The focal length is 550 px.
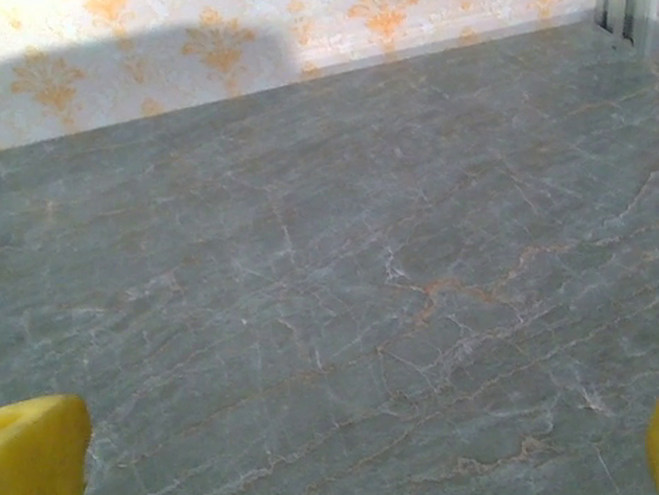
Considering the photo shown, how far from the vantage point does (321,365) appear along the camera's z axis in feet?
0.754

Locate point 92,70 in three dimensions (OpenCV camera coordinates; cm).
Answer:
(-19.5, -14.7, 46.0)

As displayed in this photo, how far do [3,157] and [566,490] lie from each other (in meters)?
0.455

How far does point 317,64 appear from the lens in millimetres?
477

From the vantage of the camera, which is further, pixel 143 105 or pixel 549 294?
pixel 143 105

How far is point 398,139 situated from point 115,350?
0.205 meters

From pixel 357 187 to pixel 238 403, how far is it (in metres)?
0.146

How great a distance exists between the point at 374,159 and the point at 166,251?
13.4 centimetres

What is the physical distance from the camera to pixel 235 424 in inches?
8.57

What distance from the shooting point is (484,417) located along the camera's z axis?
0.197 m

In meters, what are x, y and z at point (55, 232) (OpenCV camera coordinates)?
(-0.166, -0.010, 0.347)

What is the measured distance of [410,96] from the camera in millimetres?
396

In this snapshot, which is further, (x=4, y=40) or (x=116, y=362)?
(x=4, y=40)

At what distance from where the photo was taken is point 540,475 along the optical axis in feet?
0.583

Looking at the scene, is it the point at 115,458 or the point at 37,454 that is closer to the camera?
the point at 37,454

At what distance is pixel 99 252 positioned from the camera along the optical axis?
1.057 feet

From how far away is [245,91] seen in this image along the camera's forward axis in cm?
48.4
